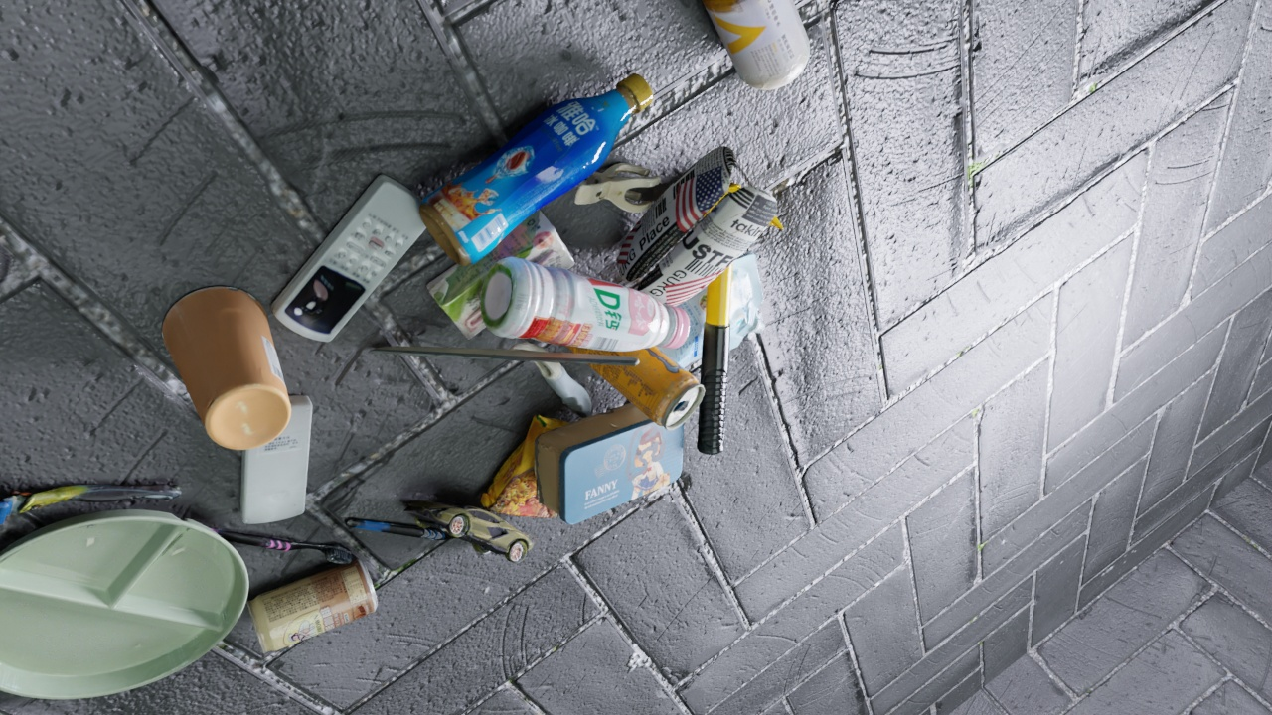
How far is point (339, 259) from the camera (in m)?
0.735
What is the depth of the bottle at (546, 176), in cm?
75.0
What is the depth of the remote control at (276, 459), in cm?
82.2
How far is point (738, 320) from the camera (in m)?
0.969
